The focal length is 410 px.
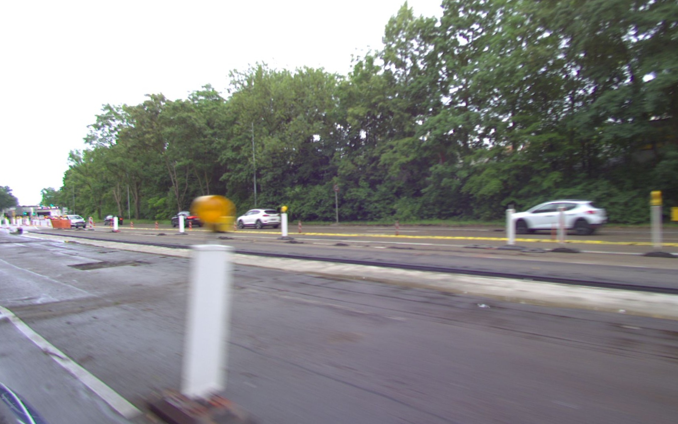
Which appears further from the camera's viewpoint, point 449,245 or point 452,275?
point 449,245

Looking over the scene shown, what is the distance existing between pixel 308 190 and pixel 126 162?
34.6 meters

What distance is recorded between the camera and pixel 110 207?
7736 centimetres

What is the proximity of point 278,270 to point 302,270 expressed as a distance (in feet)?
2.05

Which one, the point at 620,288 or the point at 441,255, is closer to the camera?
the point at 620,288

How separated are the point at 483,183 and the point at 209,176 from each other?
37436 millimetres

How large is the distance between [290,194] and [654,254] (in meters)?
29.4

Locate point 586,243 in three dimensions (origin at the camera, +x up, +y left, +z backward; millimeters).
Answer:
(-1032, -8277, -13500)

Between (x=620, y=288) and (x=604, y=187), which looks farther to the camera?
(x=604, y=187)

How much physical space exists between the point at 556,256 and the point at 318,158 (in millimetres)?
29681

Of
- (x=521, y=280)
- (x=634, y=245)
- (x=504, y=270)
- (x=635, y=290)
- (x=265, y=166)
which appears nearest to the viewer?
(x=635, y=290)

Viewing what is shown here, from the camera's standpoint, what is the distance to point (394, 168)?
28.8m

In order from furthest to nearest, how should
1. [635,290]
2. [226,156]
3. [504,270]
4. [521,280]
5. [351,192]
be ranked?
[226,156] → [351,192] → [504,270] → [521,280] → [635,290]

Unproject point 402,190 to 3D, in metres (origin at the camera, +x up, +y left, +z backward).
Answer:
(1.57, -4.92, -31.46)

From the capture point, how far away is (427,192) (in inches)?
1109

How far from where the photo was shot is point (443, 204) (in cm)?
2850

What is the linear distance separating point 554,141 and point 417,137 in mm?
9062

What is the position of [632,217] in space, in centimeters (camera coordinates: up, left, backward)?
(-25, -1425, -1951)

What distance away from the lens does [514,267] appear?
353 inches

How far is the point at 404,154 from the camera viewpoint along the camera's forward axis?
96.8ft

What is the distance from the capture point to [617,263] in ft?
28.4

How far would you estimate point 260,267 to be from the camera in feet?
38.7

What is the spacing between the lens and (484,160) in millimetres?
25262
